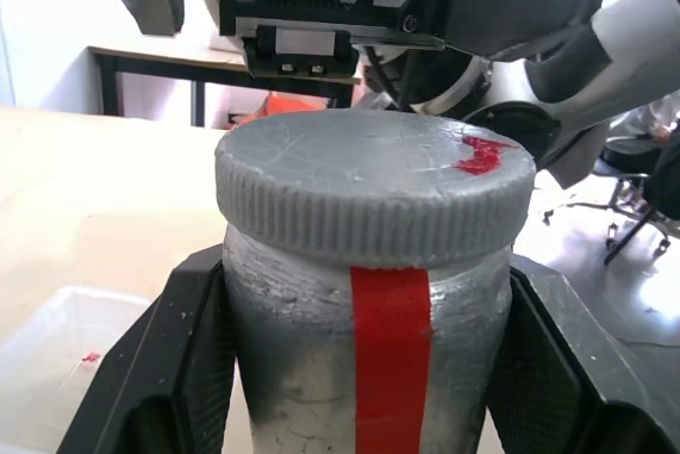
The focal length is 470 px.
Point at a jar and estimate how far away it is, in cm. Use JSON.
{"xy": [367, 379], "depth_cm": 6.5}
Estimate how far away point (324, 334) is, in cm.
6.3
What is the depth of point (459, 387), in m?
0.069
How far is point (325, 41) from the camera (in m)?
0.148
